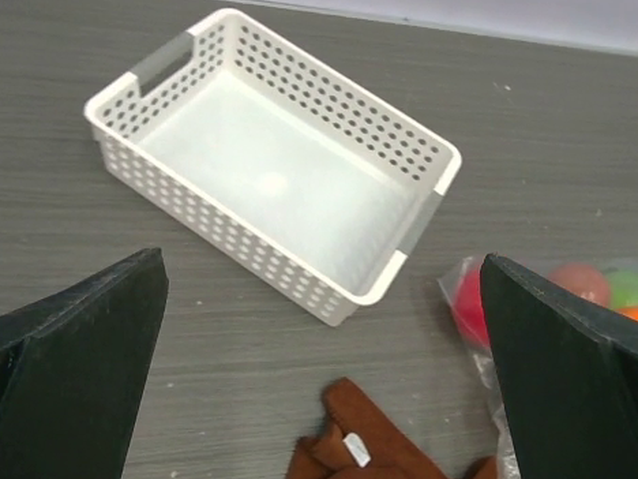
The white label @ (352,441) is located 0.32 m from the end effector's fingertips.
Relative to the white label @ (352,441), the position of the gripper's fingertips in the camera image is higher.
